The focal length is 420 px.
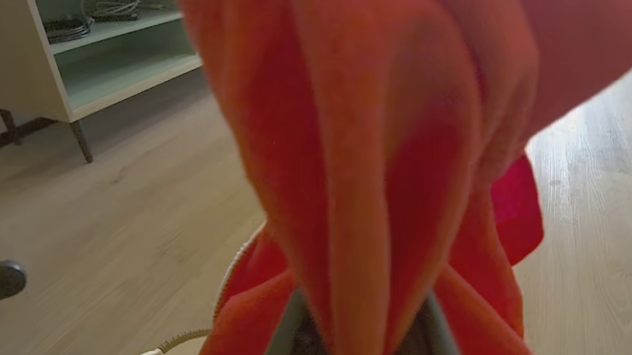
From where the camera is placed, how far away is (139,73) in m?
1.46

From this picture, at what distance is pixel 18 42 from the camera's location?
3.671 ft

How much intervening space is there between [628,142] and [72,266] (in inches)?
61.18

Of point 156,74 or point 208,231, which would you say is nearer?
point 208,231

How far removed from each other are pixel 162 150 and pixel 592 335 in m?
1.22

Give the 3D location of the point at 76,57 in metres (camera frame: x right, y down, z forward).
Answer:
(-0.863, -0.436, 1.586)

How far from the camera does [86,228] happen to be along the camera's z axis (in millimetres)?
1076

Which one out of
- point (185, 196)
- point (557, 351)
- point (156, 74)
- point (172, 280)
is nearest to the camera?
point (557, 351)

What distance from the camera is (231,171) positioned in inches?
49.21

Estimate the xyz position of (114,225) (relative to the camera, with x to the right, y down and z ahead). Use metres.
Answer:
(-0.476, 0.113, 1.073)

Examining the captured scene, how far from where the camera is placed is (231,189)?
1.17m

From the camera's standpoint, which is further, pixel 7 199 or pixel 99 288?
pixel 7 199

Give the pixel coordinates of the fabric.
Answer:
[367, 48]

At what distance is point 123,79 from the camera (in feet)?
4.66

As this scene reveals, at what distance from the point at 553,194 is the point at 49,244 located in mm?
1218

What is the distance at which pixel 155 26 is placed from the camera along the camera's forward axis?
1.61 meters

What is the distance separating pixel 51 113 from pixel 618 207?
4.931ft

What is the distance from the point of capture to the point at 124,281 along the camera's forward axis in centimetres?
91.9
